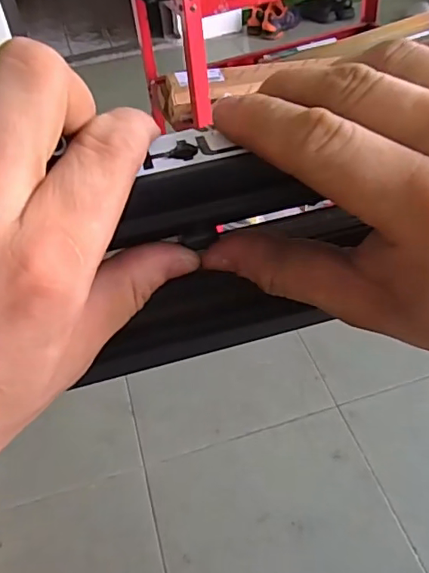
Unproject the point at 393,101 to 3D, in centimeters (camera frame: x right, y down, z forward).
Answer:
(5.3, -5.5, 15.7)

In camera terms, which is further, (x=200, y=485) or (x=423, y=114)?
(x=200, y=485)

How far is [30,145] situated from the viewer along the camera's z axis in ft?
0.445

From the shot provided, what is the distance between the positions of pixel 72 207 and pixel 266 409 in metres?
1.028

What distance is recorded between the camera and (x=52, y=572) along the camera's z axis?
941 mm

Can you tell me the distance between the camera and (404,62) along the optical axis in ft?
0.549

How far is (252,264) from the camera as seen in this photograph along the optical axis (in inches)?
7.44

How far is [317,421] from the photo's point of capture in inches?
42.88

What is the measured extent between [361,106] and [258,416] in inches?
39.77

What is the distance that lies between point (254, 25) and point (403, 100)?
9.252 ft

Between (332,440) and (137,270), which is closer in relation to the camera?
(137,270)

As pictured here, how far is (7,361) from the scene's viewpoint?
141mm

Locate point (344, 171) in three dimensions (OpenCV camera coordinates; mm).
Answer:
(37, -32, 150)

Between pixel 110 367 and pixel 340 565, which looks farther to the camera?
pixel 340 565

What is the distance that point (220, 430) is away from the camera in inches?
43.18

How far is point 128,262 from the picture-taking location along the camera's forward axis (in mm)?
181

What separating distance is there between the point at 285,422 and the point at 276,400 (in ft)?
0.167

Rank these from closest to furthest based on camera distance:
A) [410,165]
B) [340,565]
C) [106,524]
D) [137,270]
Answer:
[410,165]
[137,270]
[340,565]
[106,524]

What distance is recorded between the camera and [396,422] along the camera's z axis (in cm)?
106.9

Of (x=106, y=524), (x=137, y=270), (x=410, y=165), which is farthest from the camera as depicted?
(x=106, y=524)

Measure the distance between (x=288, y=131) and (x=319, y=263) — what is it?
0.049 meters

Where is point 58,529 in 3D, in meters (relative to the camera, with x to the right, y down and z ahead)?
(-0.287, 0.445, 1.002)

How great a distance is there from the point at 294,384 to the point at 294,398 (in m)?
0.030
